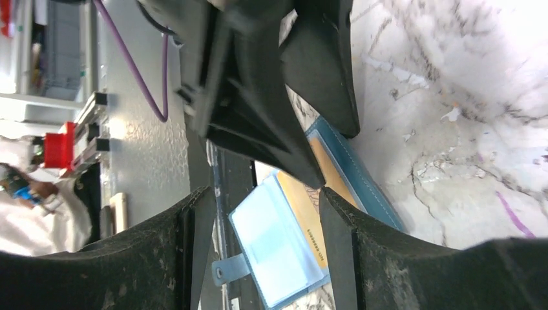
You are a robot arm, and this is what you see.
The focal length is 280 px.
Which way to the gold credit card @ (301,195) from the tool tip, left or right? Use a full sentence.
Measured against the claw, the gold credit card @ (301,195) lies right.

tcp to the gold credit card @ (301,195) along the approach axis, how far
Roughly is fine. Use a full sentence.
Counting only the direction the gripper points, the gold credit card @ (301,195) is ahead of the jaw tips by 0.04 metres.

